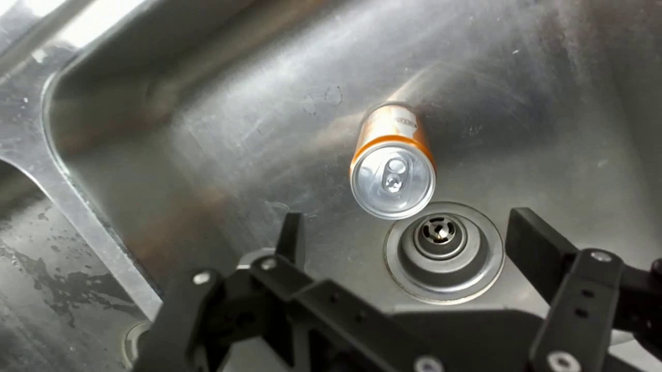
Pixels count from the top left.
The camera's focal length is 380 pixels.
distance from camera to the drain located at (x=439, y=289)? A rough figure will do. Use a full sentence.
Measured from the camera, the drain located at (x=439, y=289) is 0.36 m away.

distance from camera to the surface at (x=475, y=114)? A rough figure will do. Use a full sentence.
Measured from the camera, the surface at (x=475, y=114) is 0.31 m away.

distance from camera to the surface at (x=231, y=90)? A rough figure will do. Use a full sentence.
Measured from the camera, the surface at (x=231, y=90) is 0.32 m away.

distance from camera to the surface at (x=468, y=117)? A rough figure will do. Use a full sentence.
Measured from the camera, the surface at (x=468, y=117) is 0.31 m away.

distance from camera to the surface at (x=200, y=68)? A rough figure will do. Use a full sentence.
Measured from the camera, the surface at (x=200, y=68) is 0.31 m away.

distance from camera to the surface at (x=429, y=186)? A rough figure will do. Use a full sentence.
Measured from the camera, the surface at (x=429, y=186) is 0.23 m away.

